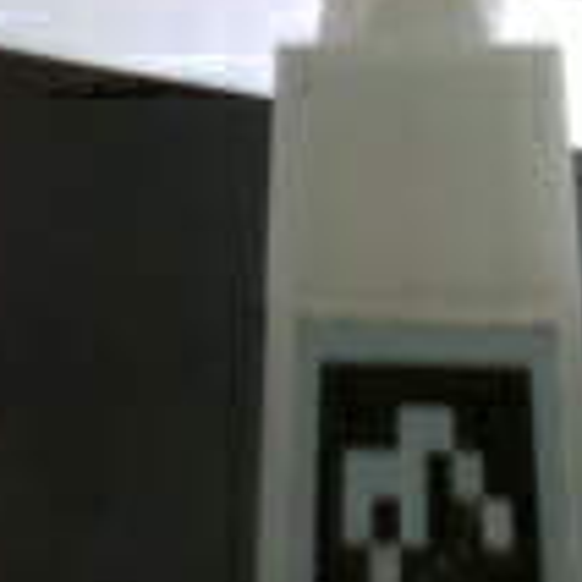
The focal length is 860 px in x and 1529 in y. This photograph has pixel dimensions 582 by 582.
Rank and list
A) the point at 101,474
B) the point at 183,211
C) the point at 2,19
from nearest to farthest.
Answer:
the point at 2,19, the point at 183,211, the point at 101,474

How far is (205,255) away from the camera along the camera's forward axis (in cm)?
21.2

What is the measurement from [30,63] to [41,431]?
0.09 meters

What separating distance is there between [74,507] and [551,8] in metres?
0.19

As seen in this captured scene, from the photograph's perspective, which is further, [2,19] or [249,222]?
[249,222]

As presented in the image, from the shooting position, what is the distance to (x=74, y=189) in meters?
0.20

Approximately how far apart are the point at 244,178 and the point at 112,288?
43 mm

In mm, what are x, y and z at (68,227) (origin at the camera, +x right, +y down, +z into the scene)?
(-52, -9, 211)

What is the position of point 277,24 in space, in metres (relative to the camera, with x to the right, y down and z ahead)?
(-0.002, -0.024, 0.140)

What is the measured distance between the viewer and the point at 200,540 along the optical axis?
280 millimetres

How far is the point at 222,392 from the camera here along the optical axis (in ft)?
0.79

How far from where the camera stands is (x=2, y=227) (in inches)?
8.35

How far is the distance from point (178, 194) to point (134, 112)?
0.056 feet

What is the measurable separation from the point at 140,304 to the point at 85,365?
0.02 meters

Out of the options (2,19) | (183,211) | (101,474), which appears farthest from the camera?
(101,474)

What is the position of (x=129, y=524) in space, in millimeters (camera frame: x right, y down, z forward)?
(-50, 40, 276)

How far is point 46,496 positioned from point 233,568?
0.194ft

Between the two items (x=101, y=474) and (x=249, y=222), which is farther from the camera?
(x=101, y=474)

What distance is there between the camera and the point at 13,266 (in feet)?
0.72

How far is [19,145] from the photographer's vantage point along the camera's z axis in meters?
0.20

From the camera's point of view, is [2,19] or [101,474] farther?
[101,474]

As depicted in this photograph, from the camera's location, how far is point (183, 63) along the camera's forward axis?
14.5 centimetres

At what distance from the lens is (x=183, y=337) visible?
229mm
